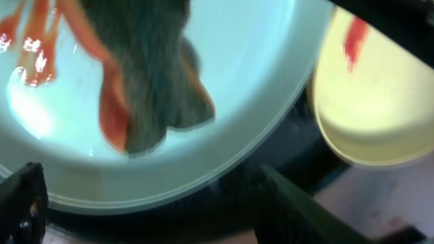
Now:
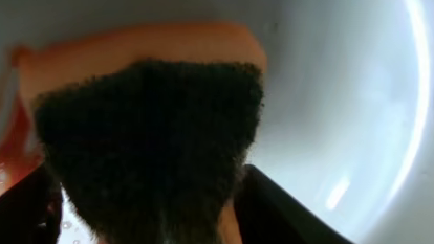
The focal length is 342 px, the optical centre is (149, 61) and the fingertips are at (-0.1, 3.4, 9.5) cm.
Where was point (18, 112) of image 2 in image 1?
[38, 1]
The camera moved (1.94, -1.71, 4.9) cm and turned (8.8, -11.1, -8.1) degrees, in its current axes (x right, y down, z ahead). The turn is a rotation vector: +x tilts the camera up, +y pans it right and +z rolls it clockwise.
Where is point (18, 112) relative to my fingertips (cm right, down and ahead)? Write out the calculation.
In image 1: (38, 1)
Lens distortion: small
Without the rotation = (38, 1) rotated by (-8.8, 11.1, 8.1) degrees = (114, 46)
Shift in x = 114 − 18 = 96 px
Pixels from centre = 114 − 149 = -35 px
Depth = (focal length × move right − pixels from centre × move ahead) ÷ shift = (342 × 1.94 − (-35) × 4.9) ÷ 96 = (663.48 − (-171.5)) ÷ 96 = 834.98 ÷ 96 = 8.7 cm
Right of the camera = (x − centre x) × depth ÷ focal length = (18 − 149) × 8.7 ÷ 342 = -3.3 cm
Down from the camera = (y − centre y) × depth ÷ focal length = (112 − 61) × 8.7 ÷ 342 = 1.3 cm
From the fingertips = (right, down, depth) − fingertips = (-3.3, 1.3, 8.7) − (-0.1, 3.4, 9.5) = (-3.2, -2.1, -0.8) cm
If I closed now, would that point be between the fingertips? no
